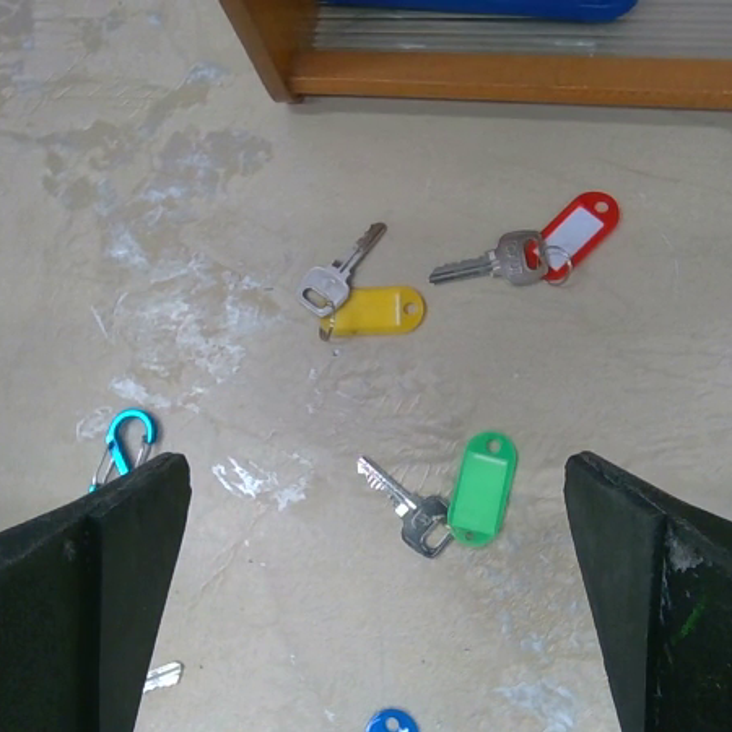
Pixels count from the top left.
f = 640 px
Turn the image a quarter turn anticlockwise: which of the green-tagged key located at (475, 511) or the red-tagged key located at (588, 220) is then nearer the right-hand edge? the green-tagged key
Pushing the red-tagged key located at (588, 220) in a straight line until it touches the green-tagged key located at (475, 511): which way does the red-tagged key located at (588, 220) travel in the camera's view, left or right? left
A crop window is centered on the red-tagged key located at (588, 220). To re-center it on the yellow-tagged key located at (374, 309), which way should it slide, left or right? left
